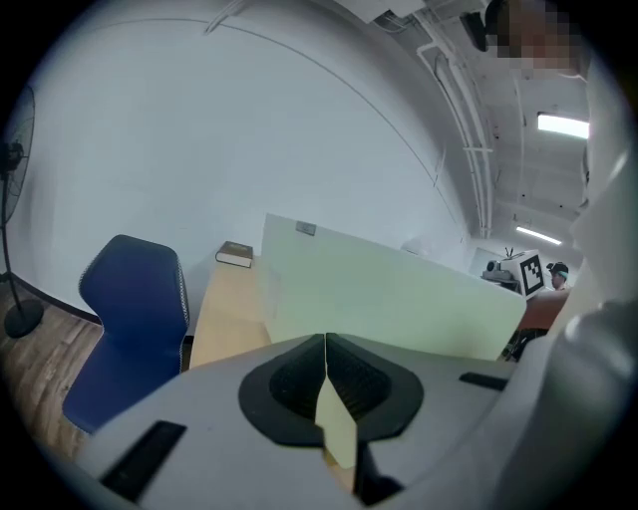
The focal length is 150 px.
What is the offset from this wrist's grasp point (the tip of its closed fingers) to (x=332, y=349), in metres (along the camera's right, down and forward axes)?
(-0.001, 0.012, -0.014)

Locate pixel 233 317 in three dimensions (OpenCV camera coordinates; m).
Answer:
(-0.224, 0.155, 0.332)

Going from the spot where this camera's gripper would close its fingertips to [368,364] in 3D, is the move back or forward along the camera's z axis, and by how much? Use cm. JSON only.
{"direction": "back", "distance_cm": 4.4}

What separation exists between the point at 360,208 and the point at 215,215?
978mm

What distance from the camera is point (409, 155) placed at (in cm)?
122.0

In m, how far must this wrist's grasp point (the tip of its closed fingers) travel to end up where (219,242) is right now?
0.85

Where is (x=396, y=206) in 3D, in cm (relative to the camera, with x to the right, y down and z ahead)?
(71.3, -47.9, 132.0)

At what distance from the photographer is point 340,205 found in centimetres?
102.9

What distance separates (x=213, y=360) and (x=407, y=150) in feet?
6.21

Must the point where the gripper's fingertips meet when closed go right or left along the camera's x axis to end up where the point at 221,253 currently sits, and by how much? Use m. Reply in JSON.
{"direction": "left", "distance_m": 0.443}

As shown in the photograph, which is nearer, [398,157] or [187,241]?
[187,241]

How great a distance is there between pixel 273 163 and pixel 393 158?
105.6 cm

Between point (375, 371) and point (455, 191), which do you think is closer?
point (375, 371)

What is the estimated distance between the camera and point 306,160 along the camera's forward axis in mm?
821

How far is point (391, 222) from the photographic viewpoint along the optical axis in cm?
135.0

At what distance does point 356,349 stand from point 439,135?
105.52 inches

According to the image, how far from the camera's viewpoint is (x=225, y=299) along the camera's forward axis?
38.5cm

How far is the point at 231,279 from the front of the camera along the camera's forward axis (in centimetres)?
49.6

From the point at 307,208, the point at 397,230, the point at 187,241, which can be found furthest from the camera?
the point at 397,230

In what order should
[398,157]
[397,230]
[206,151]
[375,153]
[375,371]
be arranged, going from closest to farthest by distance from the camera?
[375,371] < [206,151] < [375,153] < [398,157] < [397,230]

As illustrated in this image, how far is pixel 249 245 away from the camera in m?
0.82

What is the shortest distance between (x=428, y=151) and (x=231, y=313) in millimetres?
2298

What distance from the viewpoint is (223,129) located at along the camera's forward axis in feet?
1.80

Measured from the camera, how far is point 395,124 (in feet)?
3.38

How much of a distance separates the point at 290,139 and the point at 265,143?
0.15 m

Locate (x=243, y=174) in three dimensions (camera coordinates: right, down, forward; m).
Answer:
(-0.416, -0.434, 0.686)

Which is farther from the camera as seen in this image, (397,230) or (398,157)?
(397,230)
